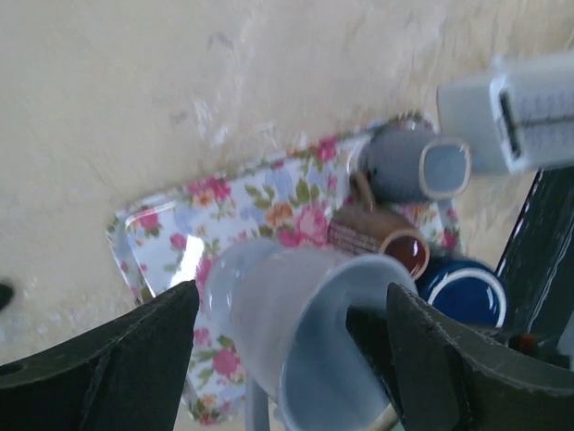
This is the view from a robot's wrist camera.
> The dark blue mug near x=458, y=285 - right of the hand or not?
Yep.
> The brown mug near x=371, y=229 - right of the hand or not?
Yep.
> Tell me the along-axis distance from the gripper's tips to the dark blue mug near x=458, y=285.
3.5 inches.
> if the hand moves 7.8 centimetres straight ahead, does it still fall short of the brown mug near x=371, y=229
Yep.
